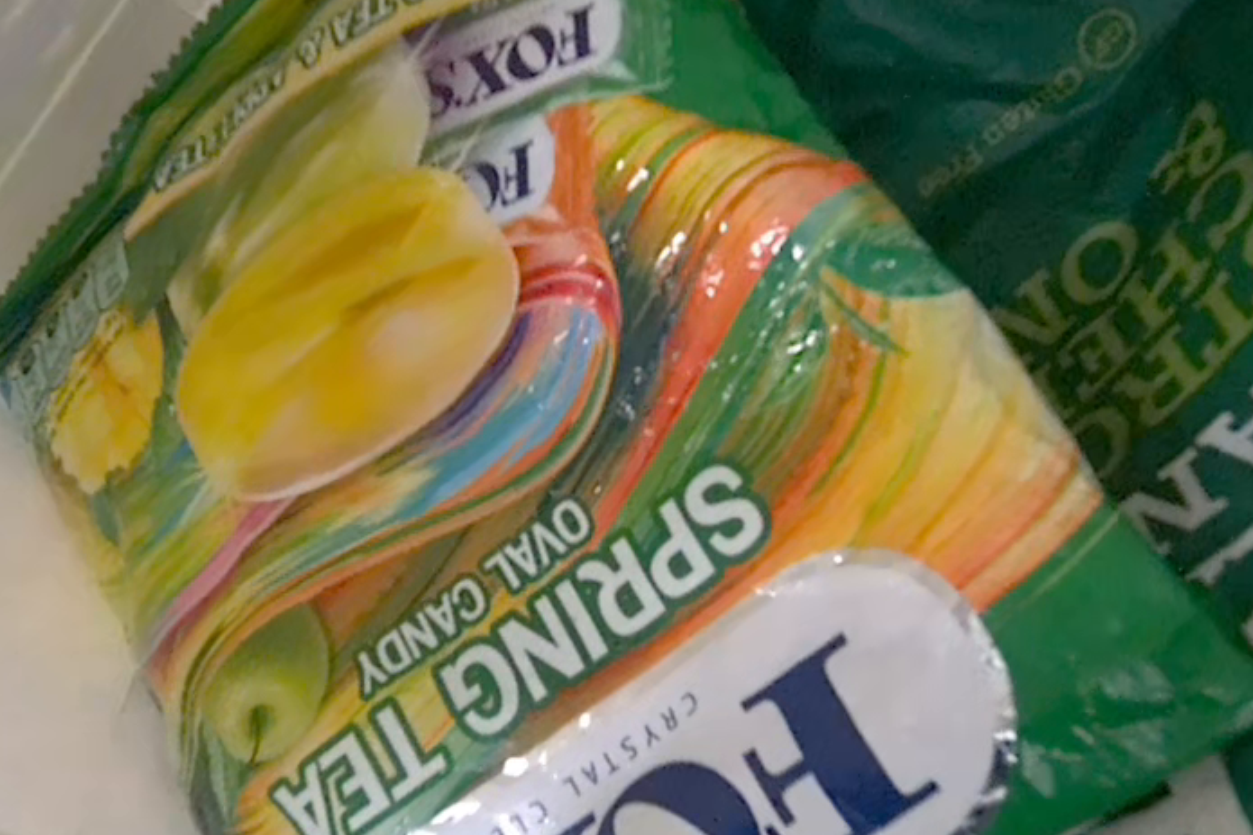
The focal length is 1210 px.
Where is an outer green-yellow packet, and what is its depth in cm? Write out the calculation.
Pixel: (649, 606)
Endpoints: (166, 704), (886, 201)
Apparent size = √((886 - 166)² + (704 - 201)²) = 878 px
True size ≈ 11.2 cm
Distance = focal length · true size / apparent size = 1210 · 11.2 / 878 = 15.4 cm
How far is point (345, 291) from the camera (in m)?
0.161
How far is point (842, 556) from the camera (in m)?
0.135
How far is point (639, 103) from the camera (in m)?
0.148
